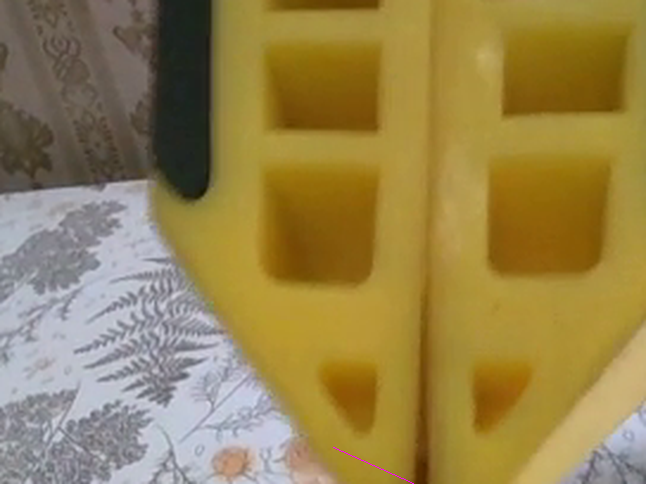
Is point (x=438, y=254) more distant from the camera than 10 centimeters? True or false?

False.

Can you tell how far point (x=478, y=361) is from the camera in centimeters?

7.6 centimeters.

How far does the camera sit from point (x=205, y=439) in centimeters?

45.7 centimeters.

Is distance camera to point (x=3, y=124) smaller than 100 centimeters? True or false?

True.

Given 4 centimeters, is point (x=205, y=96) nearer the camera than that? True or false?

False.

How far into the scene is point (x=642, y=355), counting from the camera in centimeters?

7.8 centimeters.

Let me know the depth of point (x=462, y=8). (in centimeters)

8.0 centimeters.

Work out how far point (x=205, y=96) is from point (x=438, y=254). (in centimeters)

2.6 centimeters.

